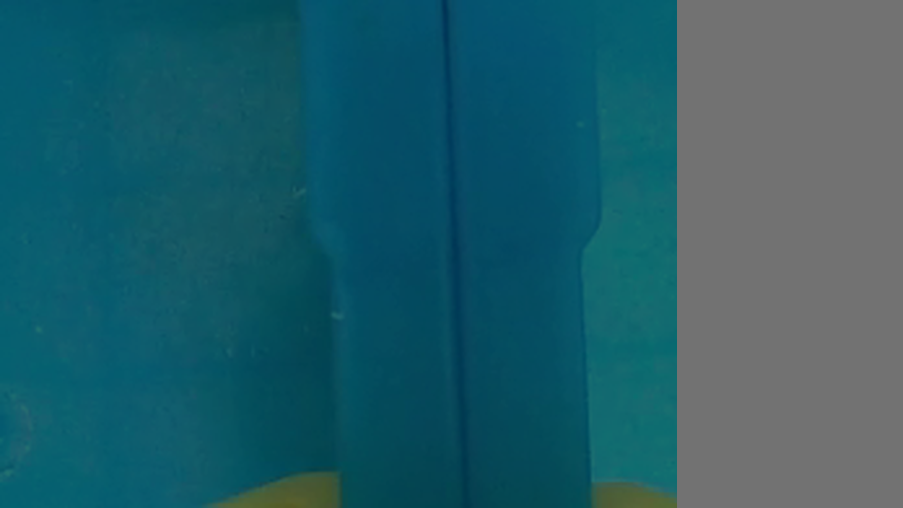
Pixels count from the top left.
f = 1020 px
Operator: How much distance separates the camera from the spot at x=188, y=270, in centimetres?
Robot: about 18.0 cm
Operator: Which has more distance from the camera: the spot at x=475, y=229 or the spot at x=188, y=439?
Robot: the spot at x=188, y=439
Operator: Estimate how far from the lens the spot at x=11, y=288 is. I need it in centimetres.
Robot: about 17.8 cm
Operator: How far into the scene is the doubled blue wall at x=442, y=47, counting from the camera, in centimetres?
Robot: about 8.7 cm
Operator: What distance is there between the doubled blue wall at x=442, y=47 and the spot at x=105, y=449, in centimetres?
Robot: about 12.3 cm
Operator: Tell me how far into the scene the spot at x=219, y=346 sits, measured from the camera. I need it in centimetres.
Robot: about 18.1 cm
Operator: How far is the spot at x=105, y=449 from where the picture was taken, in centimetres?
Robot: about 18.7 cm
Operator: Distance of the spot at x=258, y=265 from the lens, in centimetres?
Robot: about 17.9 cm
